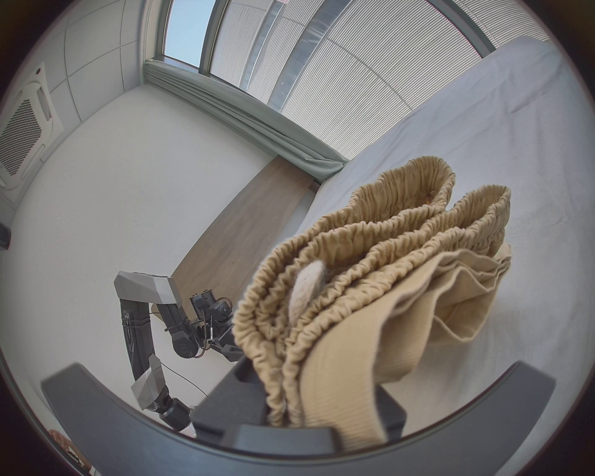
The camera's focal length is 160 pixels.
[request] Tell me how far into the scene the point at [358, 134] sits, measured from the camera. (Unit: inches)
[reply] 39.7 inches
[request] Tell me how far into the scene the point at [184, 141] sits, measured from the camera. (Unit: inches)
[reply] 40.7 inches
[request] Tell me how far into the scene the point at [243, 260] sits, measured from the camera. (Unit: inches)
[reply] 37.4 inches
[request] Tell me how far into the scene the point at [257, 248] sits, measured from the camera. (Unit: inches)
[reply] 39.7 inches
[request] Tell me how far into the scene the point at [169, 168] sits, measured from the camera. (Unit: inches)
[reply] 36.7 inches
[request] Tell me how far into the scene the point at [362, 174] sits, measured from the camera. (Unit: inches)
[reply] 27.8 inches
